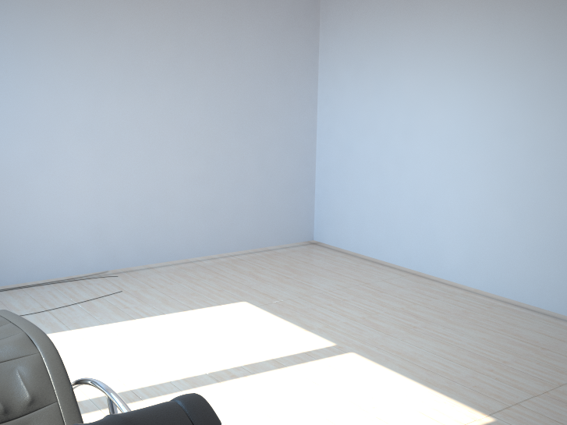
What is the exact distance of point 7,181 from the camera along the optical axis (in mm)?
6008

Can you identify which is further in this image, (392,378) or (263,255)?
(263,255)

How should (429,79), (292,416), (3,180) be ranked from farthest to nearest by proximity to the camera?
(429,79), (3,180), (292,416)

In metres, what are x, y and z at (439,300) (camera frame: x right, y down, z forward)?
(1.37, 0.78, 6.06)

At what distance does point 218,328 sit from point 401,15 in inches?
140

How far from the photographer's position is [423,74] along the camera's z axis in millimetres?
6580

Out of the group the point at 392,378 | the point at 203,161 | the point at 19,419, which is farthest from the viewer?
the point at 203,161

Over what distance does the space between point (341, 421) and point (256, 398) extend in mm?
558

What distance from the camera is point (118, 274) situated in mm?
6691

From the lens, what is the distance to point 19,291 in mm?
6112

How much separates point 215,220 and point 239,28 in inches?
78.2

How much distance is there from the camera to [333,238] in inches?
310

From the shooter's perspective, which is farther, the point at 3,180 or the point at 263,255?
the point at 263,255

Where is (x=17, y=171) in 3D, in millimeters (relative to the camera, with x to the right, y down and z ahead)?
(-2321, -360, 6048)

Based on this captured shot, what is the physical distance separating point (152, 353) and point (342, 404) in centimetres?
145

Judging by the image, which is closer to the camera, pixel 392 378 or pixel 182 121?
pixel 392 378

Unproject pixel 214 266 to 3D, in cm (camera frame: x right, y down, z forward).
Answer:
(-70, 55, 708)

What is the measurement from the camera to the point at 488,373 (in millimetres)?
4501

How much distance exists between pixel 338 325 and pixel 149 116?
2829 mm

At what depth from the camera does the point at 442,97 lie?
253 inches

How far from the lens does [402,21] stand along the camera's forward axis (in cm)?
673

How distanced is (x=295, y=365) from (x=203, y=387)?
681mm

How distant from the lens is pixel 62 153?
6.25m
